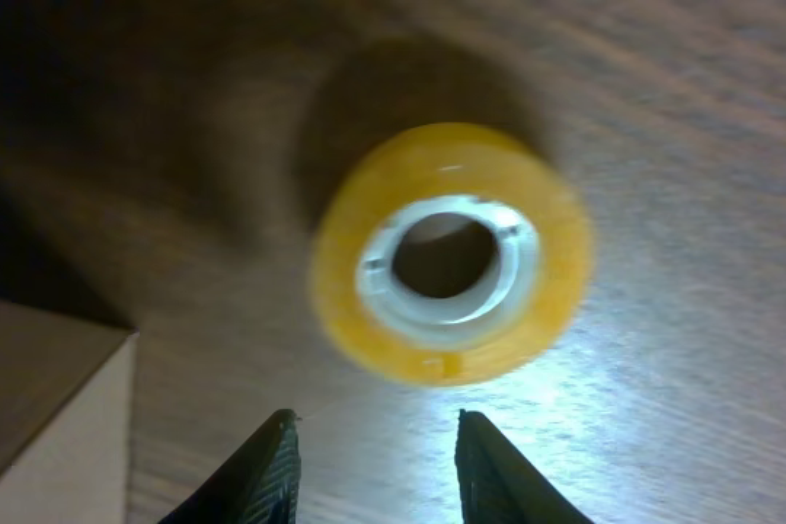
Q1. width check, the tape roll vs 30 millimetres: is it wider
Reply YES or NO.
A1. YES

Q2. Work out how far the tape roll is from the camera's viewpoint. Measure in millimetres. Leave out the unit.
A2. 95

